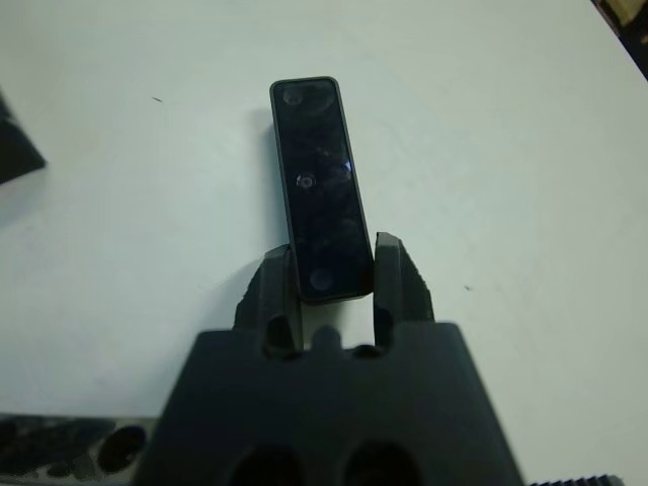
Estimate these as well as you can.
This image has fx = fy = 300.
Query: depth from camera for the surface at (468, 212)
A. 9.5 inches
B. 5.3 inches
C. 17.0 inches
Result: B
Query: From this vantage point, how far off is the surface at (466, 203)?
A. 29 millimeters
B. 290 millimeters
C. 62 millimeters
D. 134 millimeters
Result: D
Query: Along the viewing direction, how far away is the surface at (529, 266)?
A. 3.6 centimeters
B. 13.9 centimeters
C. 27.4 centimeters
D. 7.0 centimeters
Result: B
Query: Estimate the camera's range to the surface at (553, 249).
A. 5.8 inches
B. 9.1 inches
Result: A
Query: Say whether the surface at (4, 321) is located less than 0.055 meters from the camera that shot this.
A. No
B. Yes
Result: A
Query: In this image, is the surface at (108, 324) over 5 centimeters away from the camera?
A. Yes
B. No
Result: A
